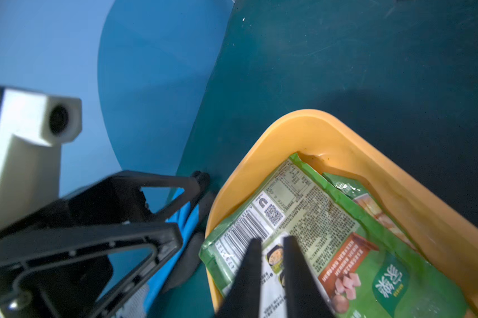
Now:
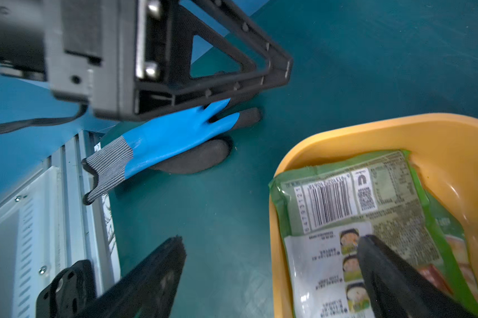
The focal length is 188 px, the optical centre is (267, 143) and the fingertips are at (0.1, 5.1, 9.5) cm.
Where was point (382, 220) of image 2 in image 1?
[294, 222]
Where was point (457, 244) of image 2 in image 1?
[366, 199]
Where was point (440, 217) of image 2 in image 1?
[342, 186]
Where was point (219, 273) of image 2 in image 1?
out of view
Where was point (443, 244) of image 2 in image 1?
[355, 208]
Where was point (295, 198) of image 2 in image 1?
[218, 251]
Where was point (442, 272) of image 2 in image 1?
[362, 234]
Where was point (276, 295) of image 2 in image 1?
out of view
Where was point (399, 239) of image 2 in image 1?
[319, 229]
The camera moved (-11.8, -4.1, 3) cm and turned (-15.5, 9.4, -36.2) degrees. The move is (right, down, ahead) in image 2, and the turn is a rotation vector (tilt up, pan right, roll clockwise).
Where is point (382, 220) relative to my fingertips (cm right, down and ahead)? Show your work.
Same point in image 1: (294, 222)
Lens distortion: small
With the camera's turn undone = (294, 222) rotated by (15.5, -9.4, 36.2) degrees = (231, 162)
Shift in x = 231 - 382 = -151 px
Pixels from centre = 231 - 267 = -36 px
Depth = (focal length * move right - pixels from centre * move ahead) / shift = (188 * (-11.8) - (-36) * 3) / (-151) = (-2218.4 - (-108)) / (-151) = -2110.4 / (-151) = 14.0 cm
Right of the camera ~ 8.6 cm
Down from the camera ~ 5.3 cm
From the fingertips = (right, down, depth) - fingertips = (8.6, 5.3, 14.0) - (0.1, 5.1, 9.5) = (8.5, 0.2, 4.5) cm
Would the fingertips close on that exact spot? no
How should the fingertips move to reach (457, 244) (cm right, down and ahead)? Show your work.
Same point in image 1: (366, 199)
Lens distortion: small
With the camera's turn undone = (366, 199) rotated by (15.5, -9.4, 36.2) degrees = (295, 181)
Shift in x = 295 - 457 = -162 px
Pixels from centre = 295 - 267 = 28 px
Depth = (focal length * move right - pixels from centre * move ahead) / shift = (188 * (-11.8) - 28 * 3) / (-162) = (-2218.4 - 84) / (-162) = -2302.4 / (-162) = 14.2 cm
Right of the camera ~ 14.4 cm
Down from the camera ~ 7.2 cm
From the fingertips = (right, down, depth) - fingertips = (14.4, 7.2, 14.2) - (0.1, 5.1, 9.5) = (14.3, 2.1, 4.7) cm
Would the fingertips close on that exact spot? no
